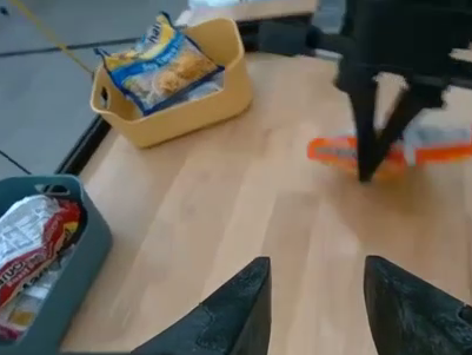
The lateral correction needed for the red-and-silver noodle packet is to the left.
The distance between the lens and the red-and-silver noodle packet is 33.9 cm.
